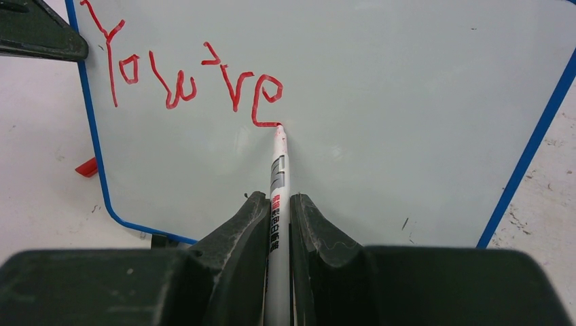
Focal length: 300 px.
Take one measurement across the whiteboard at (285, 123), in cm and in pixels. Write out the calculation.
Actual span ≈ 30.5 cm
Edges: (90, 123), (549, 123)
Apparent span = 549 - 90 = 459 px
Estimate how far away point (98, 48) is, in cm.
20.3
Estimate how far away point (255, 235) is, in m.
0.089
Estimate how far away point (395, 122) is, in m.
0.177
